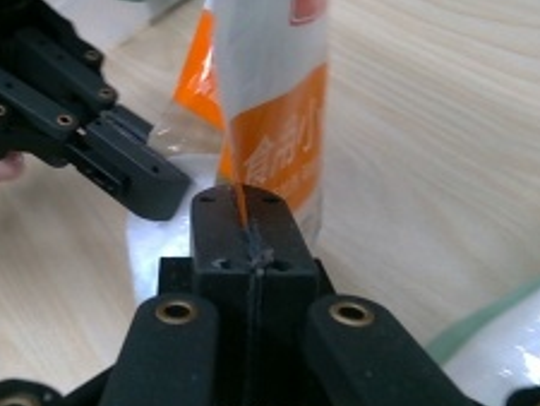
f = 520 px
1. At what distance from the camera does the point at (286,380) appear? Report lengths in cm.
8.1
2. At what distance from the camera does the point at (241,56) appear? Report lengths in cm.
9.4
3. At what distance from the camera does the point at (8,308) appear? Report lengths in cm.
24.6
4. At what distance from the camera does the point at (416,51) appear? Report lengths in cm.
29.0
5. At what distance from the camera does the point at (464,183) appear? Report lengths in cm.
23.7
